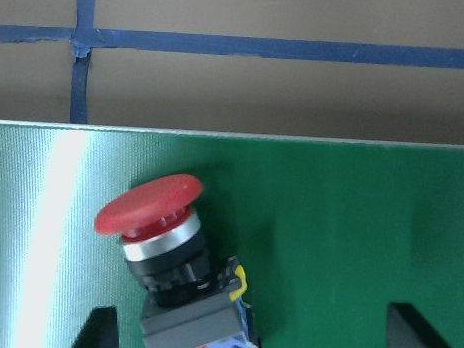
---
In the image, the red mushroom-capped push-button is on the left.
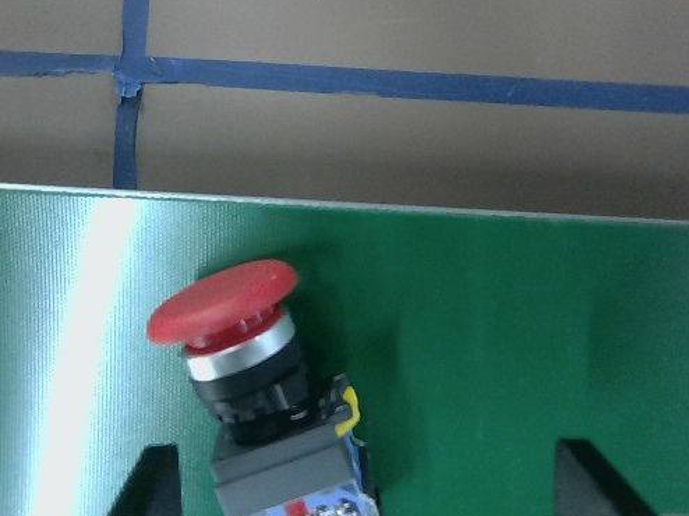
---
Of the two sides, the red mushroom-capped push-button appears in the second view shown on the left.
